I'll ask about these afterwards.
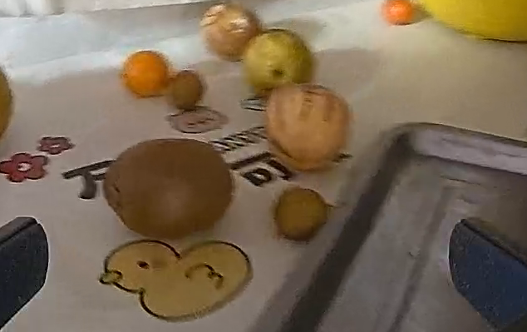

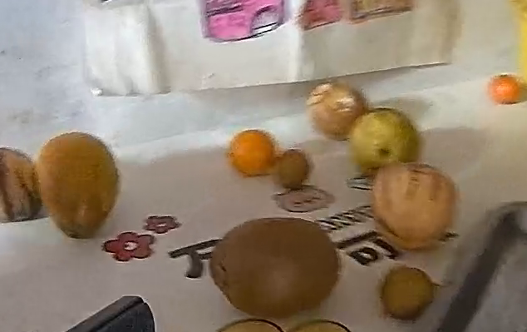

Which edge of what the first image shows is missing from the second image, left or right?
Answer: Right
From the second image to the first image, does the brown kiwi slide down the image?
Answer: No
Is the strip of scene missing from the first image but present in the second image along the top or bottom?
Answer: Top
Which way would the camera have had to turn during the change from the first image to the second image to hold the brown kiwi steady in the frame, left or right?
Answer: Right
